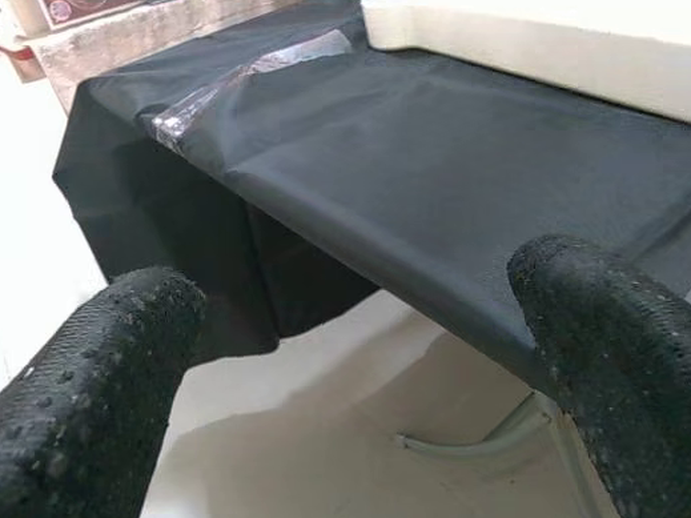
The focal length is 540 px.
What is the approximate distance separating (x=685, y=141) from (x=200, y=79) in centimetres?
34.3

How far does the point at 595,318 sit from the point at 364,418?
0.878m

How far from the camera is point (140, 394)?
0.074 m

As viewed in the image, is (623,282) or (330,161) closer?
(623,282)

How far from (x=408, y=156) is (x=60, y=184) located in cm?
49.3

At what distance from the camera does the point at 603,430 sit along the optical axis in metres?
0.082

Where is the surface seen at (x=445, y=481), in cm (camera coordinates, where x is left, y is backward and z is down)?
(-14.7, -82.5, 32.8)

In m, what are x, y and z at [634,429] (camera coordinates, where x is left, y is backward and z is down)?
(-0.038, -0.075, 0.023)

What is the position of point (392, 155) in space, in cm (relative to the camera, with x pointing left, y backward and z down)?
(-2.2, -25.9, -5.0)

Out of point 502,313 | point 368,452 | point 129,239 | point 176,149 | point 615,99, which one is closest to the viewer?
point 502,313

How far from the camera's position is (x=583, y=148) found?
0.232 meters

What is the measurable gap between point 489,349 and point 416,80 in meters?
0.212

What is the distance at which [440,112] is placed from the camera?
287 millimetres

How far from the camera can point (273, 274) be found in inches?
29.78

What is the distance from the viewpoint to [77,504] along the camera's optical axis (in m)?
0.061

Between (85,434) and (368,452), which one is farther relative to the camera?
(368,452)

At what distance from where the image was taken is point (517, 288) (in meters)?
0.107

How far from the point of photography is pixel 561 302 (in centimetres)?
9.0

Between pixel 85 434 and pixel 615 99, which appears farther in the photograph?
pixel 615 99

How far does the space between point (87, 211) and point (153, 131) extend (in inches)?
10.80

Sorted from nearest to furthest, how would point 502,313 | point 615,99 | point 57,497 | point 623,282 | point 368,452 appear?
point 57,497 → point 623,282 → point 502,313 → point 615,99 → point 368,452

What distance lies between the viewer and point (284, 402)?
98.0 cm

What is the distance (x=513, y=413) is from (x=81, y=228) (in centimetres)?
70.2
